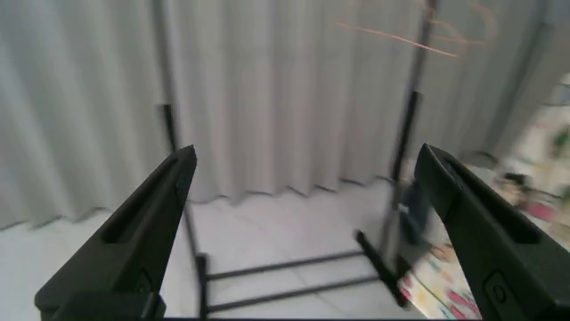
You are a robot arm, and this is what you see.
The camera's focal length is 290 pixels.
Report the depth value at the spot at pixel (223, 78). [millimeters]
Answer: 1308 mm from the camera.
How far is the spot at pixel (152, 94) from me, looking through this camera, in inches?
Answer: The spot at pixel (152, 94) sits about 51.1 in away.
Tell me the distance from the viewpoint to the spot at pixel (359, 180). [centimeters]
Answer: Maybe 176.7 cm.
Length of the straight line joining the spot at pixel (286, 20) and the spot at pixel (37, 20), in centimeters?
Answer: That's roughly 97.0 cm.
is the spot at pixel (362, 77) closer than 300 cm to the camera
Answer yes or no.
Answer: yes
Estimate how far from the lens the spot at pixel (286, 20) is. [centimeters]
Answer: Its depth is about 127.4 cm.
